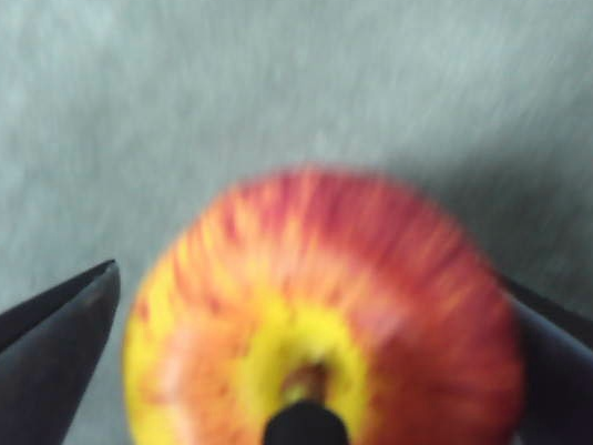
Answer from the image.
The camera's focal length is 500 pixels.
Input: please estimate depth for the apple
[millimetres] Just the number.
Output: 73
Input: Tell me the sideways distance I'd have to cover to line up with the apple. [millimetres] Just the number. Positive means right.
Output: 4
